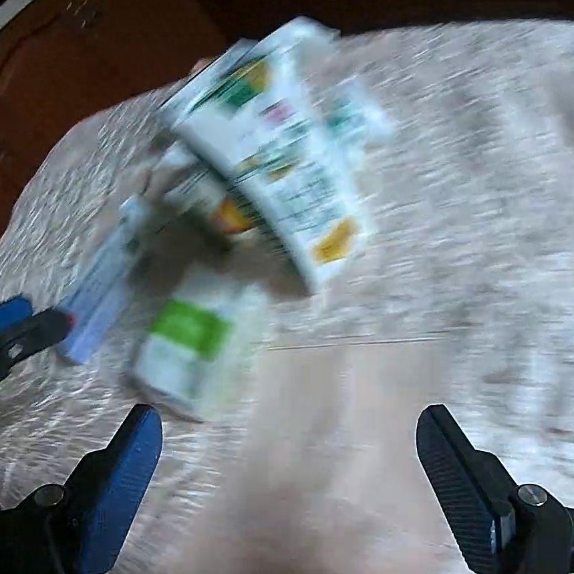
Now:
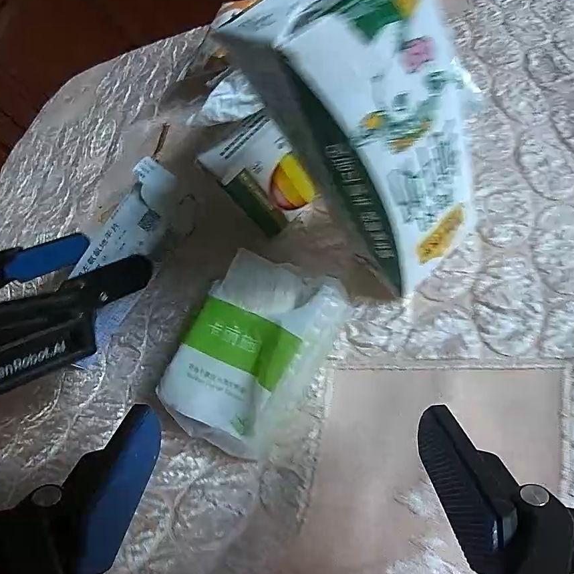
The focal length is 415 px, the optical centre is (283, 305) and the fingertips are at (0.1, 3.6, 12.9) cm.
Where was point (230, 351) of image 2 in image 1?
[183, 337]
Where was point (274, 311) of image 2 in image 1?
[214, 307]
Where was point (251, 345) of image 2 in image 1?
[197, 332]
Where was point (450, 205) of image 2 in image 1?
[337, 217]
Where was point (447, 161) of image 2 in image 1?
[324, 184]
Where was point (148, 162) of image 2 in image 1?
[133, 199]
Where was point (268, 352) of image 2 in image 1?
[209, 336]
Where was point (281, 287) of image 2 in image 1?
[220, 290]
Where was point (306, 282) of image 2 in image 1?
[239, 285]
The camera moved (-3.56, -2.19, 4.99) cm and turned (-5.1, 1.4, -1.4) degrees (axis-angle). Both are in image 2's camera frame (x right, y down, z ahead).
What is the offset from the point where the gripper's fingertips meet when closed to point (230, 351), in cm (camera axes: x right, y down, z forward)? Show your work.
Same point in image 1: (183, 337)
Lens distortion: small
With the camera's turn undone = (183, 337) rotated by (5.1, -1.4, 1.4) degrees = (172, 297)
Disparity in x = 172 - 230 = -58 px
Pixels from centre = 172 - 283 = -111 px
Depth = (focal length * move right - pixels from centre * move ahead) / disparity = (415 * (-3.56) - (-111) * 4.99) / (-58) = (-1477.4 - (-553.89)) / (-58) = -923.51 / (-58) = 15.9 cm
Right of the camera = (x - centre x) * depth / focal length = (230 - 283) * 15.9 / 415 = -2.0 cm
Down from the camera = (y - centre y) * depth / focal length = (351 - 305) * 15.9 / 415 = 1.8 cm
From the fingertips = (right, down, depth) - fingertips = (-2.0, 1.8, 15.9) - (0.1, 3.6, 12.9) = (-2.1, -1.8, 3.0) cm
Between the fingers? no
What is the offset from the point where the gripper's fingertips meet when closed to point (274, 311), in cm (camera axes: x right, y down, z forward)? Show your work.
Same point in image 1: (214, 307)
Lens distortion: small
With the camera's turn undone = (214, 307) rotated by (5.1, -1.4, 1.4) degrees = (204, 268)
Disparity in x = 204 - 274 = -70 px
Pixels from centre = 204 - 283 = -79 px
Depth = (focal length * move right - pixels from centre * move ahead) / disparity = (415 * (-3.56) - (-79) * 4.99) / (-70) = (-1477.4 - (-394.21)) / (-70) = -1083.19 / (-70) = 15.5 cm
Right of the camera = (x - centre x) * depth / focal length = (274 - 283) * 15.5 / 415 = -0.3 cm
Down from the camera = (y - centre y) * depth / focal length = (311 - 305) * 15.5 / 415 = 0.2 cm
From the fingertips = (right, down, depth) - fingertips = (-0.3, 0.2, 15.5) - (0.1, 3.6, 12.9) = (-0.4, -3.4, 2.6) cm
Between the fingers? no
